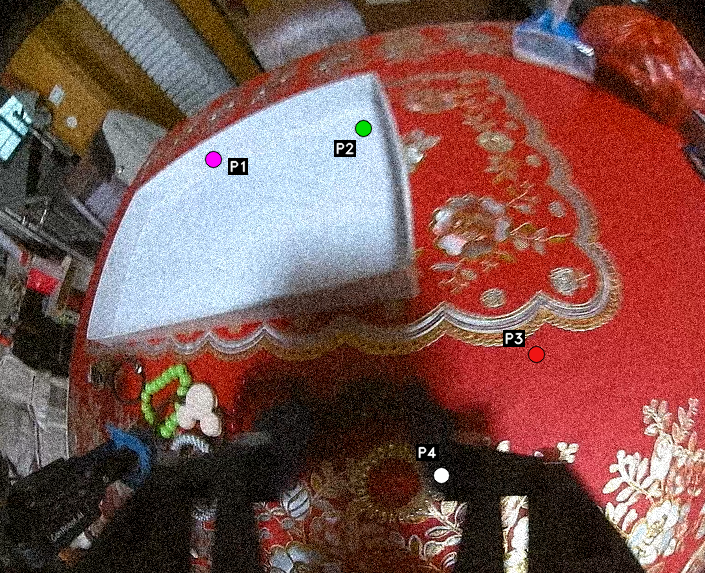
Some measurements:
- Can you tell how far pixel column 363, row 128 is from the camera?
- Measured from the camera, pixel column 363, row 128 is 0.216 meters away.
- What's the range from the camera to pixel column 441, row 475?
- The distance from the camera to pixel column 441, row 475 is 0.066 meters.
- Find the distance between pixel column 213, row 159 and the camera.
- Relative to the camera, pixel column 213, row 159 sits at a depth of 0.275 meters.
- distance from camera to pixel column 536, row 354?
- The distance from the camera to pixel column 536, row 354 is 0.111 meters.
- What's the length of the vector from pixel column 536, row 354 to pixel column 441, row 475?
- The distance from pixel column 536, row 354 to pixel column 441, row 475 is 0.079 meters.
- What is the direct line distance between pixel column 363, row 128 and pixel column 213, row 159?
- Pixel column 363, row 128 and pixel column 213, row 159 are 0.176 meters apart.
